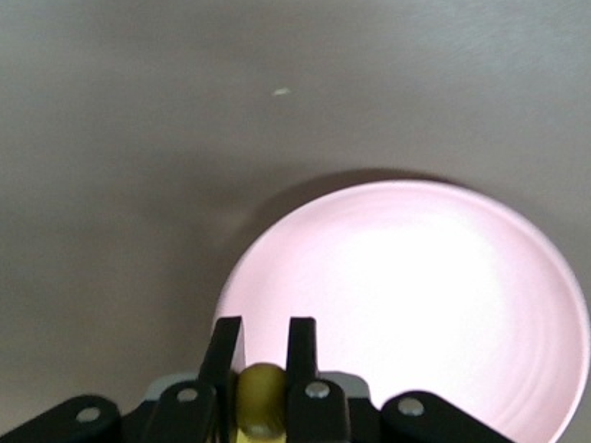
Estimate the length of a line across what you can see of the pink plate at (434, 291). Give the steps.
True size ≈ 18.4 cm
Edge pixels: (255, 243), (589, 351)
Size in pixels = sqrt((589 - 255)^2 + (351 - 243)^2) = 351 px
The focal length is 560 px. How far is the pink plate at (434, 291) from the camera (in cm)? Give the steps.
Depth = focal length * true size / size in pixels = 560 * 18.4 / 351 = 29.4 cm
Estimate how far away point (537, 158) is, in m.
0.290
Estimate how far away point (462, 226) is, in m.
0.288
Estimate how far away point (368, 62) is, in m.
0.286
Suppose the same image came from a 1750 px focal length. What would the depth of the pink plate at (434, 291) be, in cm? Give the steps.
Depth = focal length * true size / size in pixels = 1750 * 18.4 / 351 = 91.7 cm
